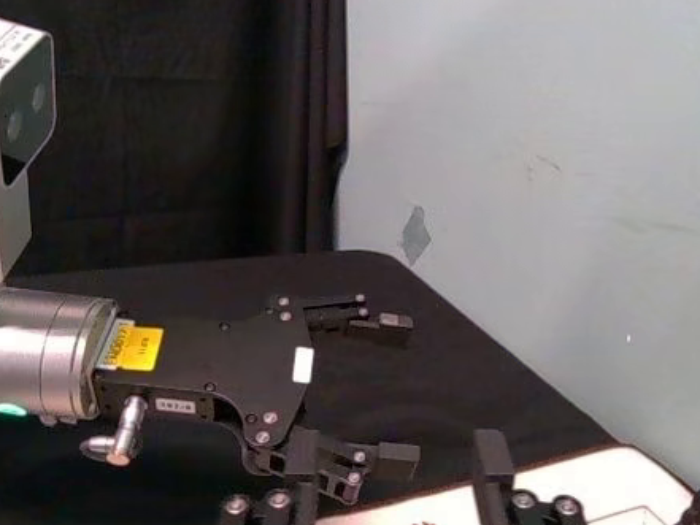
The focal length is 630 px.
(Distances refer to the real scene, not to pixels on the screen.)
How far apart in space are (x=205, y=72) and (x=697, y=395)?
76.5cm

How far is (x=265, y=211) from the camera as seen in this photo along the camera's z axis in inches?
40.07

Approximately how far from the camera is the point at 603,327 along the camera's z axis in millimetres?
482

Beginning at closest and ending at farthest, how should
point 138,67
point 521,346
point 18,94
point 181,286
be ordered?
point 18,94
point 521,346
point 181,286
point 138,67

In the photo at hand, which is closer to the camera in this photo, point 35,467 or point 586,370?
point 35,467

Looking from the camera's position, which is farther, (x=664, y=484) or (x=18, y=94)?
(x=664, y=484)

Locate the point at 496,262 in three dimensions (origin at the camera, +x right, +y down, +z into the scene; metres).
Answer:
(0.144, 0.000, 0.613)

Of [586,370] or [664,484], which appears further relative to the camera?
[586,370]

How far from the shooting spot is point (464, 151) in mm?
654

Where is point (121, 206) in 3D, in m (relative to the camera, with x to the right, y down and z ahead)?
(-0.332, -0.081, 0.915)

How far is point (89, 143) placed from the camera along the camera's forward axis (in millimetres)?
865

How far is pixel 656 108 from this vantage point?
42.7 cm

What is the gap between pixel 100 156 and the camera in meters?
0.878

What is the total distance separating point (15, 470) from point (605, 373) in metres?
0.429

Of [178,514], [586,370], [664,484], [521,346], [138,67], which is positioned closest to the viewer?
[178,514]

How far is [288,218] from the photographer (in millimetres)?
977

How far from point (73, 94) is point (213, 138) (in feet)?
0.662

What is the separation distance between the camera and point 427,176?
730 mm

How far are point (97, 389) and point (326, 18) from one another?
74.6 centimetres

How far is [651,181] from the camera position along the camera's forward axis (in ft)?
1.426

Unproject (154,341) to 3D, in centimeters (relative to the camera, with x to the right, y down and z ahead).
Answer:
(-9.7, 3.9, 31.2)

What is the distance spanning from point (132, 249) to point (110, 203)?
3.10 inches

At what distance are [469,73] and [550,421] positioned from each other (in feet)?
1.159
